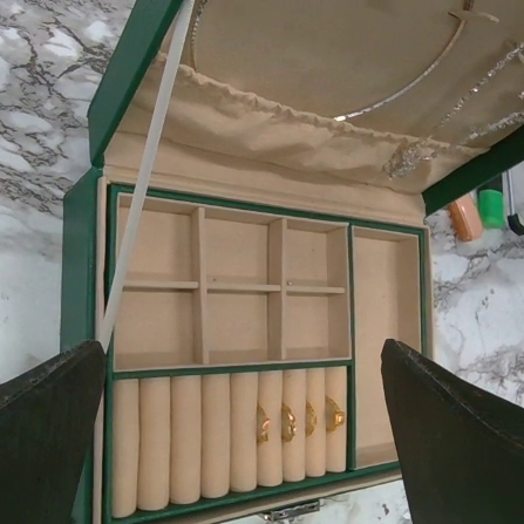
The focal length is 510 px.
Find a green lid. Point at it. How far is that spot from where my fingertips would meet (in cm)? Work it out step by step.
Where the fingertips would meet: at (241, 351), depth ≈ 14.9 cm
Green lid: at (490, 210), depth ≈ 47.5 cm
Ahead = object depth - fingertip depth = 47.5 - 14.9 = 32.6 cm
Right of the fingertips ≈ 21.8 cm
Down from the fingertips ≈ -9.1 cm
Distance = √(ahead² + right² + down²) = √(32.6² + 21.8² + (-9.1)²) = 40.3 cm
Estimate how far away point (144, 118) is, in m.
0.229
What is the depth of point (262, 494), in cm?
26.7
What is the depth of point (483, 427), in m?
0.083
